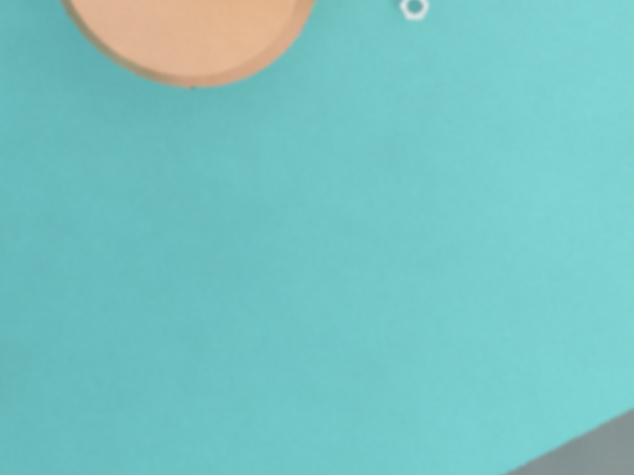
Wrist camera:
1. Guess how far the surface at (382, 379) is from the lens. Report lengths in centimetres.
40.5
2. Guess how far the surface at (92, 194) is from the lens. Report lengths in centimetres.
38.0
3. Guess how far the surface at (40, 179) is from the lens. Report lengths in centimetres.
37.9
